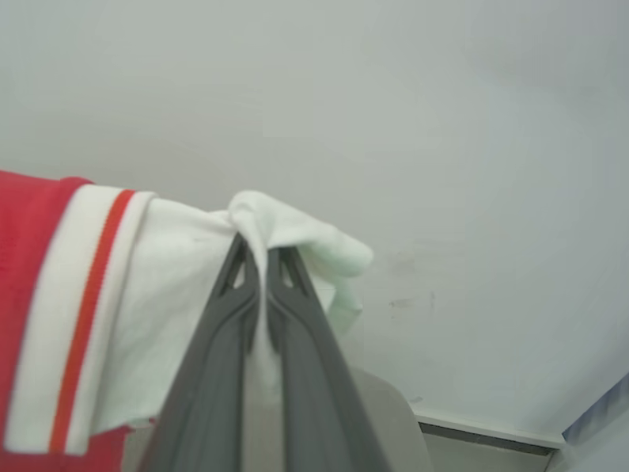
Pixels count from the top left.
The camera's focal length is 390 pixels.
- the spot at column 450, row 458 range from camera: 36.1 in.
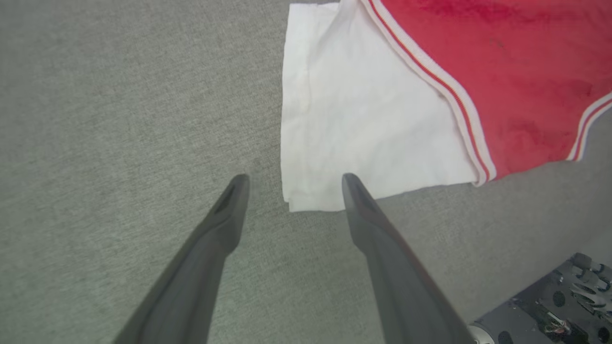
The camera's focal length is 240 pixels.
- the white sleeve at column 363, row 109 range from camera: 5.9 in.
